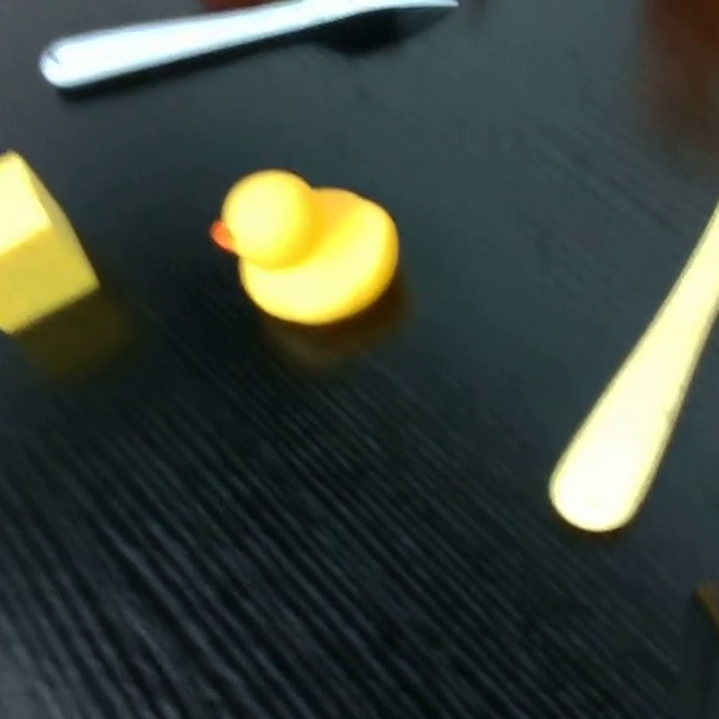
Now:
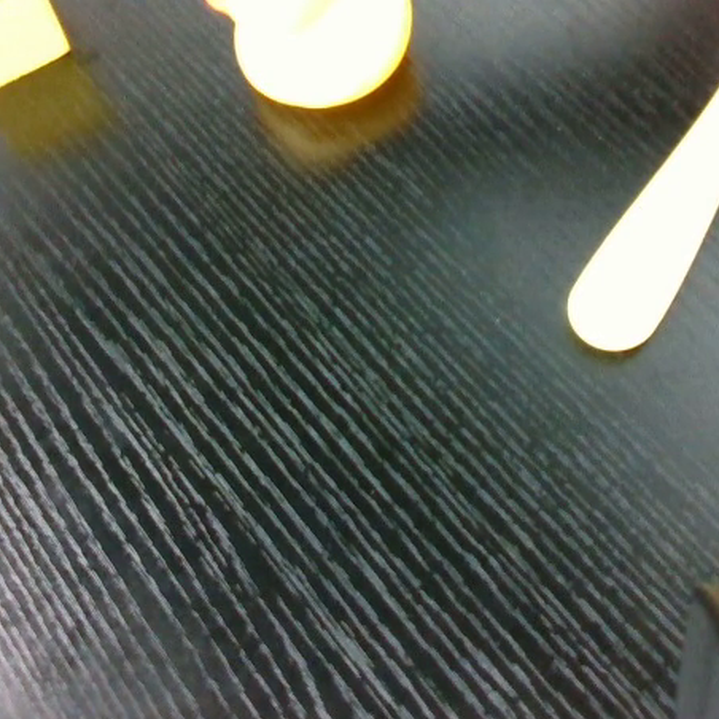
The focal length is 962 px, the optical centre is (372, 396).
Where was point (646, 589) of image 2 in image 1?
out of view
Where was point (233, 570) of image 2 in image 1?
out of view
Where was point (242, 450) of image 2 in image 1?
[253, 645]
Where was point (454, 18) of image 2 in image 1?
[434, 240]
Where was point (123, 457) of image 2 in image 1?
[142, 657]
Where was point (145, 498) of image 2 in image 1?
[163, 697]
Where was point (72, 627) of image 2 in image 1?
out of view
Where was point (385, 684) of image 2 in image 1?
out of view
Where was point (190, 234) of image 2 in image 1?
[205, 442]
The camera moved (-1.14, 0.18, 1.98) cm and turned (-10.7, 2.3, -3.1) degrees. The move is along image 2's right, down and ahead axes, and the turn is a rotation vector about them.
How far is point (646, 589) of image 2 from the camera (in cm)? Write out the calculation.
Same point in image 1: out of view, so can't triangulate
Depth ≈ 22.6 cm
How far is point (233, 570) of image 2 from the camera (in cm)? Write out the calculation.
Same point in image 1: out of view, so can't triangulate
Depth ≈ 23.8 cm
